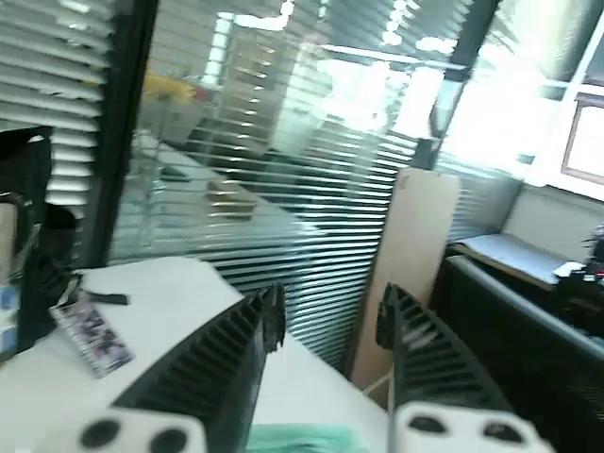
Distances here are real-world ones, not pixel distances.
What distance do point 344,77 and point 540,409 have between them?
679 millimetres

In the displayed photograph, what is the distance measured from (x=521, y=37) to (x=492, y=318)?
1073mm

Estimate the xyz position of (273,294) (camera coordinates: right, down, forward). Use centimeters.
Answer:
(-1.1, 2.0, 12.2)

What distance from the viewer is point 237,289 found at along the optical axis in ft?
3.017

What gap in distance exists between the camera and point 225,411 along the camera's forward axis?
0.275ft

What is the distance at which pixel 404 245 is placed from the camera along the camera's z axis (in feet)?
3.811

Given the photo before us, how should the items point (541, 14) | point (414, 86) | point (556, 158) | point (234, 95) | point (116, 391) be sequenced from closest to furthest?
point (116, 391) < point (234, 95) < point (414, 86) < point (541, 14) < point (556, 158)

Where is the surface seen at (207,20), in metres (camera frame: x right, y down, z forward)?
(-0.161, -0.316, 0.654)

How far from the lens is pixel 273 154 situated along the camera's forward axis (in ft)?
2.784

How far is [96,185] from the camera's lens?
0.637 m

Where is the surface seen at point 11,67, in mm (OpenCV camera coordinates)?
(-371, -197, 523)

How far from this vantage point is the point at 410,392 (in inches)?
3.37

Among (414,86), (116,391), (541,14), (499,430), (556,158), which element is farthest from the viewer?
(556,158)

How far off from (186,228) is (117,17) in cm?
35.8

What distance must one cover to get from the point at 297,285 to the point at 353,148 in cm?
35.8

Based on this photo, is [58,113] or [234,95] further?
[234,95]

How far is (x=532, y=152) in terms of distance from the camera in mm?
1674

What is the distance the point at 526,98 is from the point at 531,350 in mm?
1200

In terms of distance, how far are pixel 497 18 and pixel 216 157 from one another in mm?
882

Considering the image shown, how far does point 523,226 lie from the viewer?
1781mm

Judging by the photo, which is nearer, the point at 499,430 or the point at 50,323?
the point at 499,430

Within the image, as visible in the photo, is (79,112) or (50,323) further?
(79,112)

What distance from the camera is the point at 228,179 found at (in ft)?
2.641
